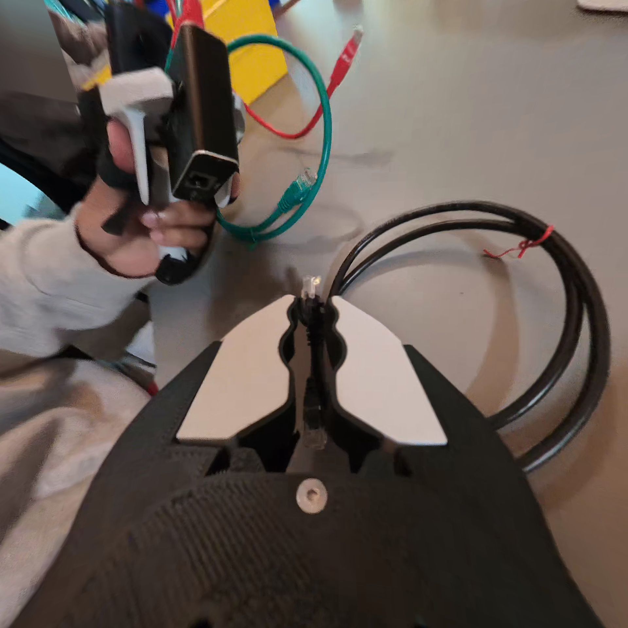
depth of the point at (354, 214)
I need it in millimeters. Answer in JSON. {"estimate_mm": 225}
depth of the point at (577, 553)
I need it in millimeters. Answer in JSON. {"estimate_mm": 103}
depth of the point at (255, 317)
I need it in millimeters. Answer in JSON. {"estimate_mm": 110}
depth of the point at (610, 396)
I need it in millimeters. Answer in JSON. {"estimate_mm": 118}
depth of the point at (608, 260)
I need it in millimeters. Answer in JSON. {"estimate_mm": 141}
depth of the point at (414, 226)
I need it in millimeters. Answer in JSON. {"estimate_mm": 197}
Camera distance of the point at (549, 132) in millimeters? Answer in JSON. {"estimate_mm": 189}
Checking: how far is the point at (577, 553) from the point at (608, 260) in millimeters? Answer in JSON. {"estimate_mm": 139}
